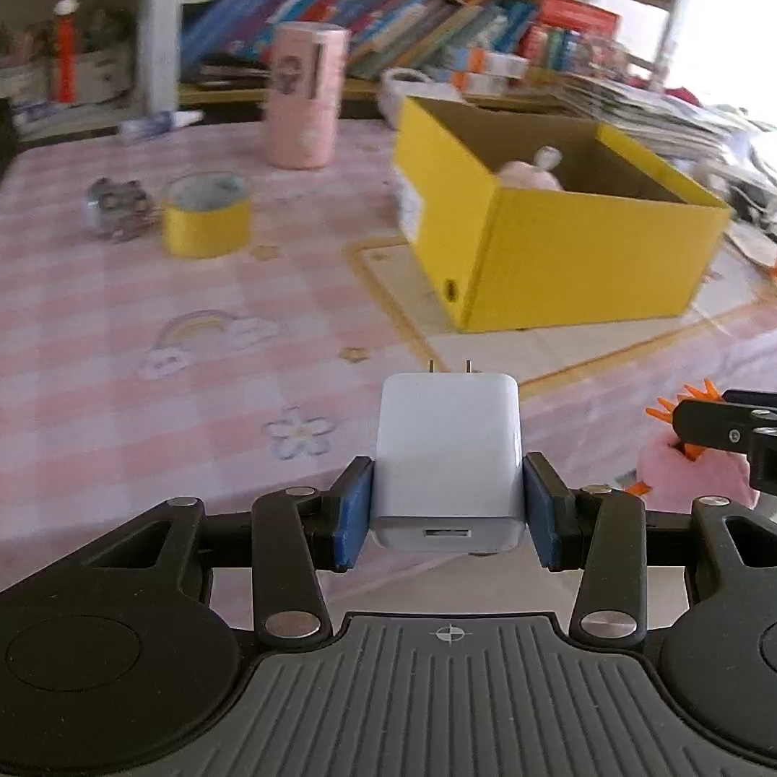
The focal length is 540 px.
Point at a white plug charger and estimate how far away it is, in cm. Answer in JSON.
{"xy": [449, 460], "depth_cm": 13.5}
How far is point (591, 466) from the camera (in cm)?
43.1
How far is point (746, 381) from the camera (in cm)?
55.4
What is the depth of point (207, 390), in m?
0.301
